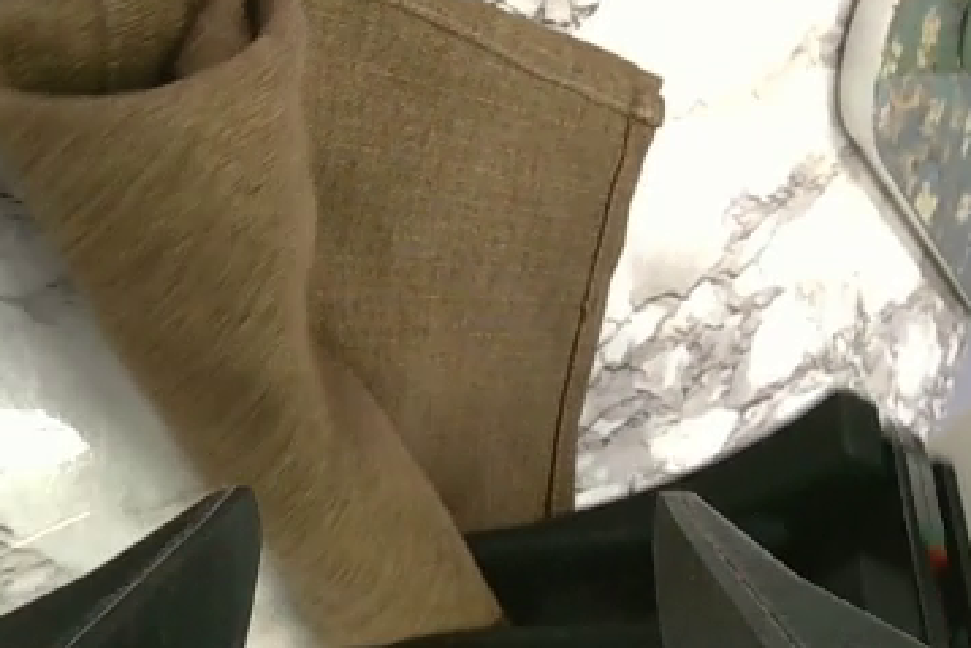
### What depth does the camera see the brown cloth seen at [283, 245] at in mm?
~179 millimeters

### So is the brown cloth left of the fingers, or right of them?
Left

